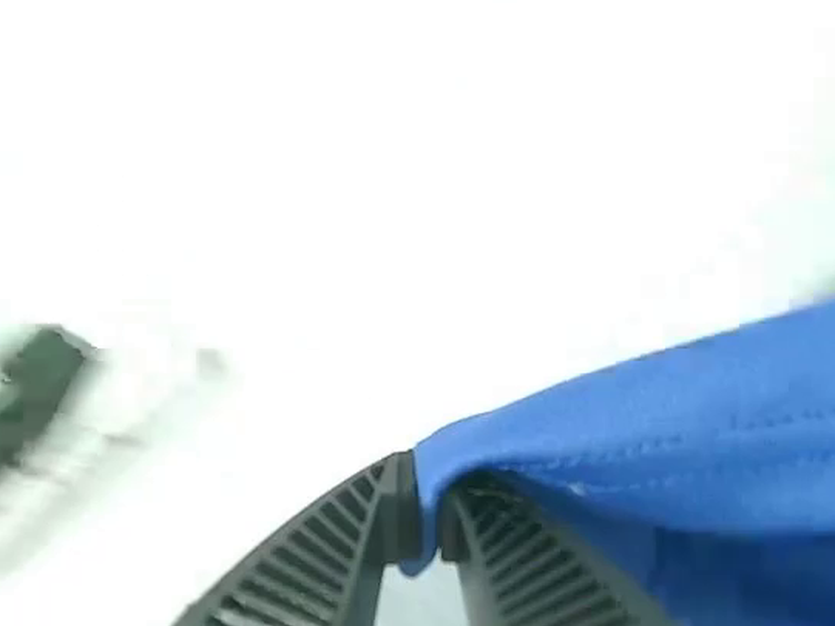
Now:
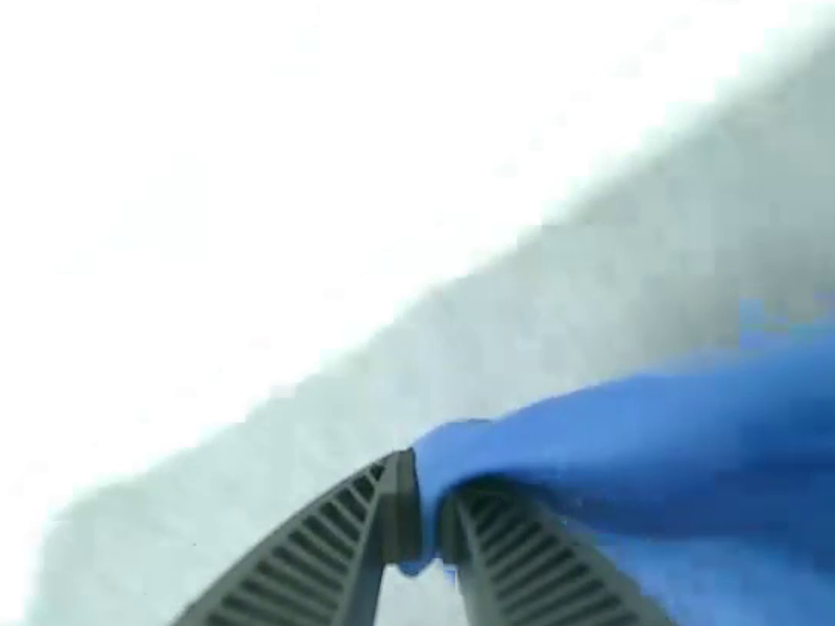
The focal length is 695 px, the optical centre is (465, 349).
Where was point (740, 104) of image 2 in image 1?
out of view
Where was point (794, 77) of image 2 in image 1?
out of view
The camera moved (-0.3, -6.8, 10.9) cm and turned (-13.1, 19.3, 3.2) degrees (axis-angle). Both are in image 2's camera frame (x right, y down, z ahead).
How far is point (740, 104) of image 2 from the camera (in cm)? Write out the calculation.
Same point in image 1: out of view, so can't triangulate
Depth by eye ≈ 36.3 cm
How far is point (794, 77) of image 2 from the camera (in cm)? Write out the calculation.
Same point in image 1: out of view, so can't triangulate
Depth by eye ≈ 35.3 cm
